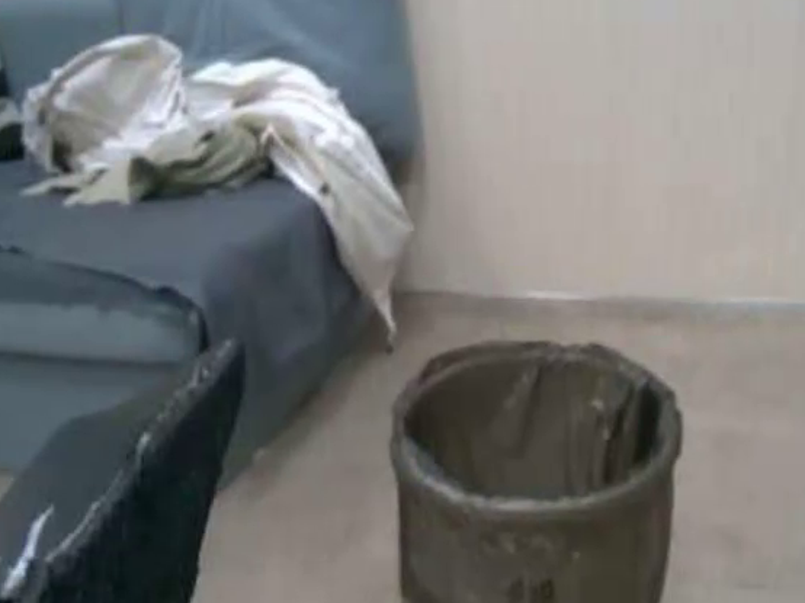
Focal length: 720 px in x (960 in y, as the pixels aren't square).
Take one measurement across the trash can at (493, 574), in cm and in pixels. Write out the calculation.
Actual size ≈ 22.0 cm
Edges: (401, 574), (664, 574)
Size in pixels = 664 − 401 = 263 px
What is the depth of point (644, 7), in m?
1.448
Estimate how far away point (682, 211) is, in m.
1.543
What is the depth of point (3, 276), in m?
1.009
